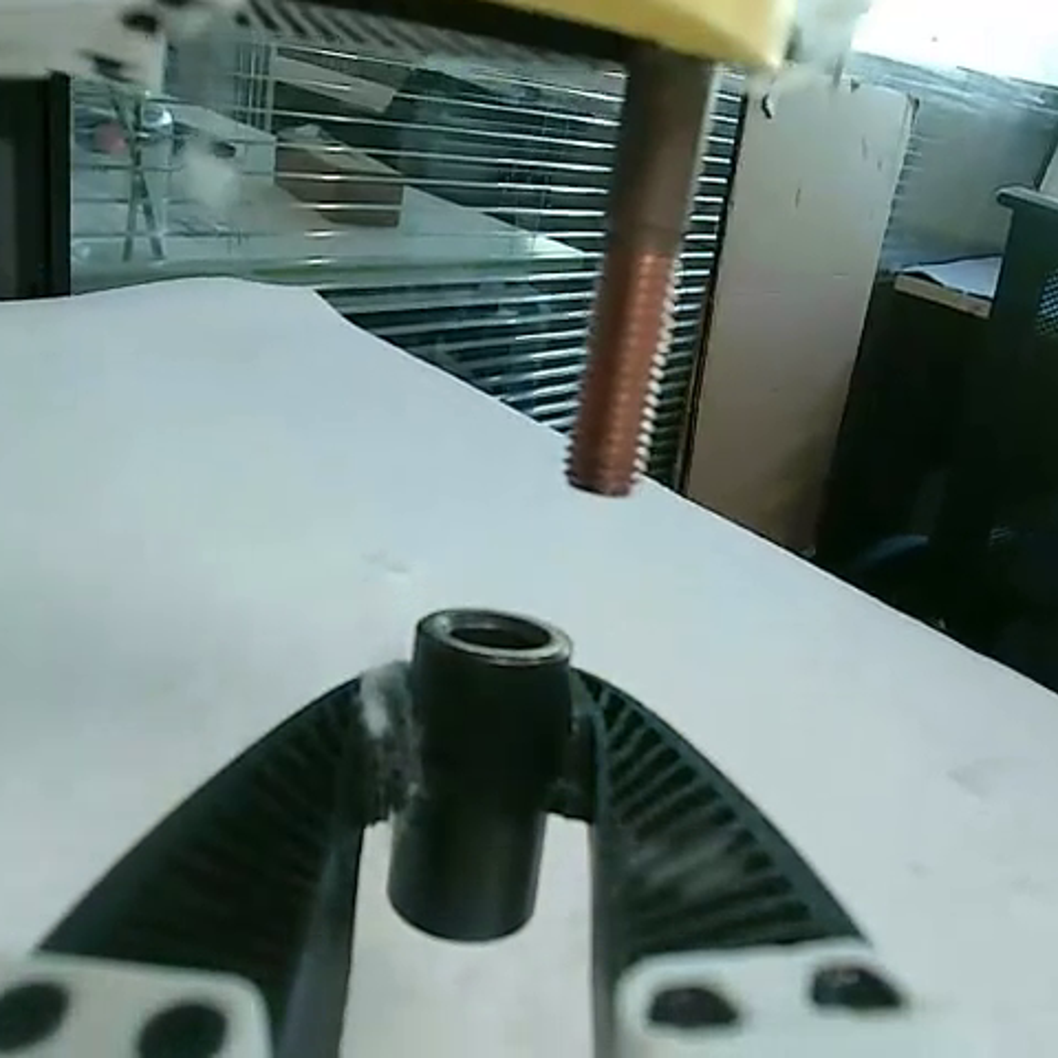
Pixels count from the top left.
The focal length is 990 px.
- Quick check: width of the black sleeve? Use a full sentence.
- For the black sleeve, the width is 2.0 cm.
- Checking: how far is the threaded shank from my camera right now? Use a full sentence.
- From where the picture was taken, the threaded shank is about 11.3 cm away.
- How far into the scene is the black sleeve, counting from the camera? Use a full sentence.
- Measured from the camera, the black sleeve is 12.1 cm away.
